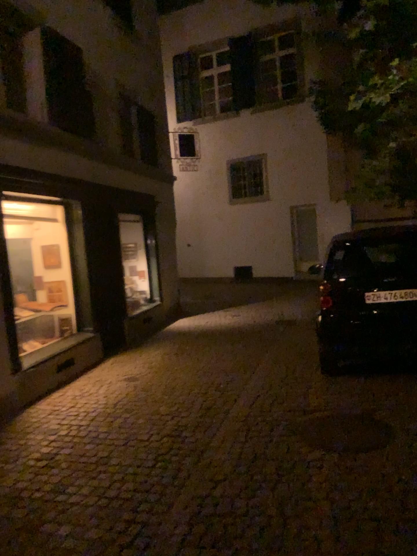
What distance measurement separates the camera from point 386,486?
279 cm

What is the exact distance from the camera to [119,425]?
4.07 metres

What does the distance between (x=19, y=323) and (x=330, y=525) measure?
3.61 metres

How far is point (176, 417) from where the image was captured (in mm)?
4195

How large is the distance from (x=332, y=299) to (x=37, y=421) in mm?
3133

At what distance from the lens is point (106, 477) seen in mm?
3213

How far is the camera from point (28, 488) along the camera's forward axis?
10.3 ft

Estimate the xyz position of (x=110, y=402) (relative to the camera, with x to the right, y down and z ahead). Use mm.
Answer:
(-964, 1293, 4637)

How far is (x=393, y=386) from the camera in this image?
434 cm

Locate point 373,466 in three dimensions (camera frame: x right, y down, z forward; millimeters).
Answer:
(1079, 1268, 3027)

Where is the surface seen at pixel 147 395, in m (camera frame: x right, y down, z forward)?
(-0.61, 1.26, 4.77)

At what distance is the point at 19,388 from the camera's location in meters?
4.68

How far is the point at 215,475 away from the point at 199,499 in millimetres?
281

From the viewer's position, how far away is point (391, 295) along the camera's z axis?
15.3 feet

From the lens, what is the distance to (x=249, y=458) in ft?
11.0
